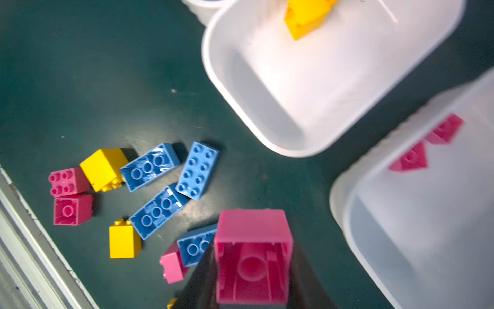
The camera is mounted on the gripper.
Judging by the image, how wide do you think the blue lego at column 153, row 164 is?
about 3.3 centimetres
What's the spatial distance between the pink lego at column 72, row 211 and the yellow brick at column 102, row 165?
about 7.3 centimetres
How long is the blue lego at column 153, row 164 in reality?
about 7.0 centimetres
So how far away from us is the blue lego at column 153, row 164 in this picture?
about 22.0 centimetres
